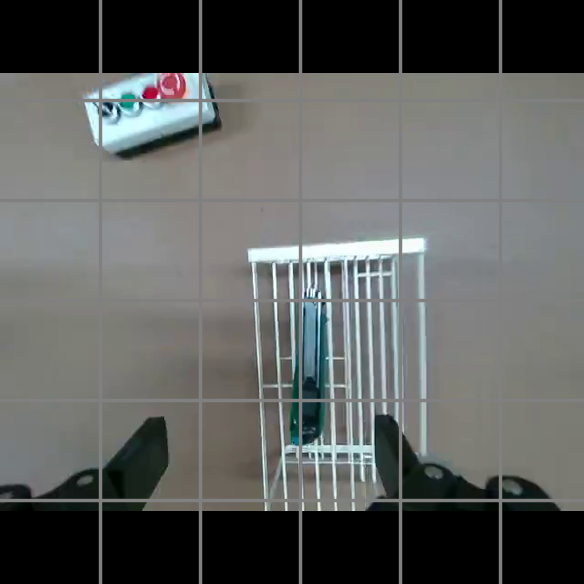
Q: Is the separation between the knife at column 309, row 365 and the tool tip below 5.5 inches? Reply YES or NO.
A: NO
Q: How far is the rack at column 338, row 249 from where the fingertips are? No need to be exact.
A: 9 inches
